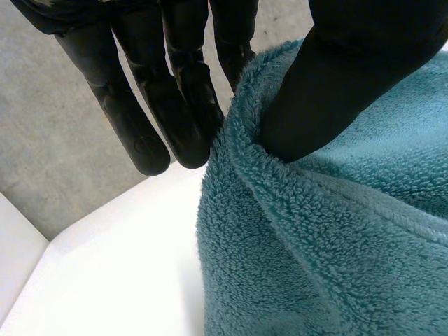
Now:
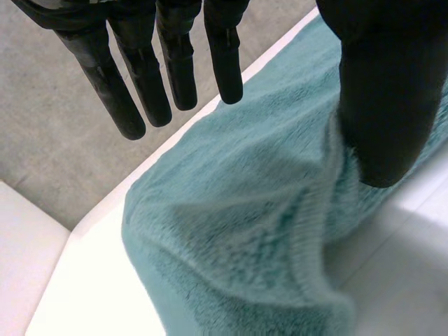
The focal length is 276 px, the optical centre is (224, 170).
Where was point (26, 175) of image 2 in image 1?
[17, 181]
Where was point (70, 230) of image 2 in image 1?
[49, 240]
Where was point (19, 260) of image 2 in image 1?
out of view
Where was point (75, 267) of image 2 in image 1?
[46, 290]
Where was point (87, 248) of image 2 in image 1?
[62, 272]
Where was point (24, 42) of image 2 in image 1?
[44, 62]
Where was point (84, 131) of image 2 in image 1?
[82, 150]
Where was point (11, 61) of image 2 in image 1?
[28, 77]
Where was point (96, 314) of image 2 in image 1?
out of view
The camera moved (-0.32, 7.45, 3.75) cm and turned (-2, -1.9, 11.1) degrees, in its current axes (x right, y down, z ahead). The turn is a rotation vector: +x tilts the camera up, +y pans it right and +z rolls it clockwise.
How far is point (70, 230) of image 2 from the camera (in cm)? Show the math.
Match in image 1: (49, 240)
Lens distortion: small
Without the rotation = (49, 240) rotated by (2, 1.9, -11.1) degrees = (78, 259)
Parallax in y = 259 - 230 = 29 px
Pixels from centre = 259 - 170 = 89 px
Depth = (focal length * move down - pixels from centre * move ahead) / parallax = (276 * 7.45 - 89 * 3.75) / 29 = (2056.2 - 333.75) / 29 = 1722.45 / 29 = 59.4 cm
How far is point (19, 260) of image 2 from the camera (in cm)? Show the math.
Match in image 1: out of view, so can't triangulate
Depth ≈ 40.3 cm
